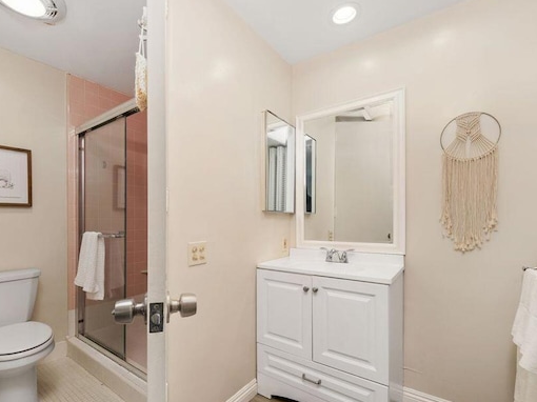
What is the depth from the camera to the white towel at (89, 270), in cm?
151.5
